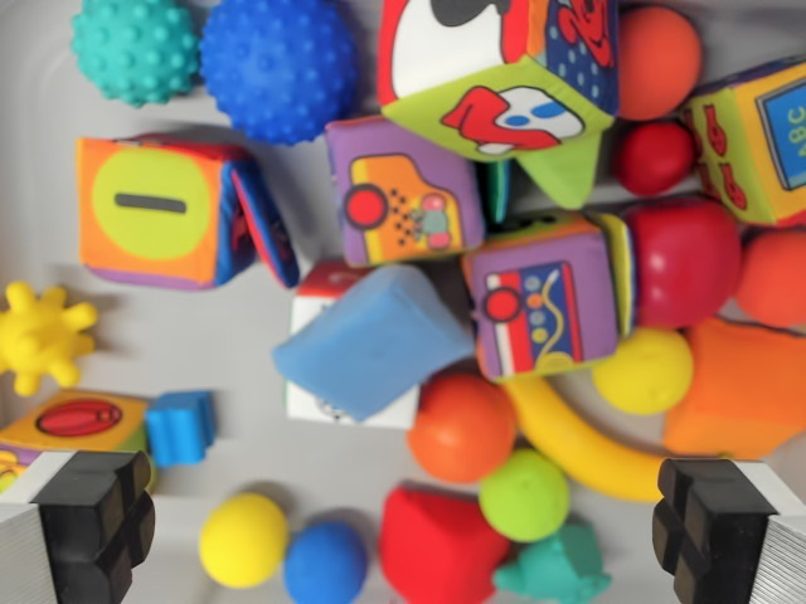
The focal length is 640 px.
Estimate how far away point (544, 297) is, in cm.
36.0
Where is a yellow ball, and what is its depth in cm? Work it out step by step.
Pixel: (243, 540)
Opposite edges: (199, 541), (287, 541)
Apparent size = 287 - 199 = 88 px
Actual size ~ 6.0 cm
Depth = focal length * actual size / apparent size = 640 * 6.0 / 88 = 43.6 cm
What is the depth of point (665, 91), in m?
0.368
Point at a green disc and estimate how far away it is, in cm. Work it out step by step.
Pixel: (158, 208)
Opposite edges: (92, 199), (213, 209)
Apparent size = sqrt((213 - 92)**2 + (209 - 199)**2) = 121 px
Actual size ~ 6.8 cm
Depth = focal length * actual size / apparent size = 640 * 6.8 / 121 = 36.0 cm
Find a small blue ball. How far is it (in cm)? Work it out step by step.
Pixel: (325, 561)
Opposite edges: (285, 562), (368, 562)
Apparent size = 368 - 285 = 83 px
Actual size ~ 5.9 cm
Depth = focal length * actual size / apparent size = 640 * 5.9 / 83 = 45.5 cm
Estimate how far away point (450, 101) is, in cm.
26.9
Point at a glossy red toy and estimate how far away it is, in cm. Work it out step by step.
Pixel: (686, 258)
Opposite edges: (679, 199), (694, 323)
Apparent size = sqrt((694 - 679)**2 + (323 - 199)**2) = 125 px
Actual size ~ 7.6 cm
Depth = focal length * actual size / apparent size = 640 * 7.6 / 125 = 38.9 cm
